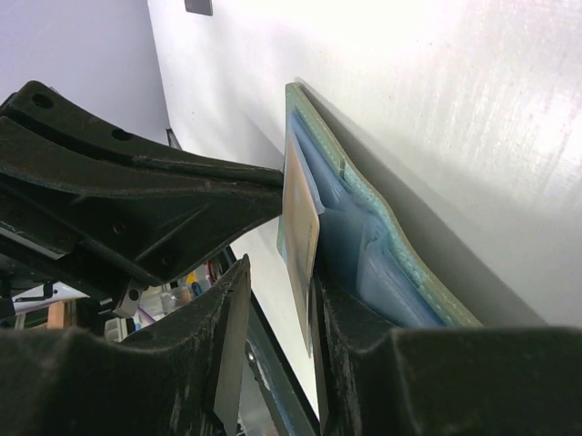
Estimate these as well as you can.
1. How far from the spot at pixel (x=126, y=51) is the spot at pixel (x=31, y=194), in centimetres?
About 54.7 centimetres
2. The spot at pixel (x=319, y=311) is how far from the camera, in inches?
About 3.6 inches
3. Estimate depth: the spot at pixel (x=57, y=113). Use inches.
About 6.0 inches
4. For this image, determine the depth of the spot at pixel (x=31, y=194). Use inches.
About 5.6 inches
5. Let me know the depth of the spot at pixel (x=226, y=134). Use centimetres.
About 27.4 centimetres
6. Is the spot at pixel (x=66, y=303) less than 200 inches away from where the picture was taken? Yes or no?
Yes
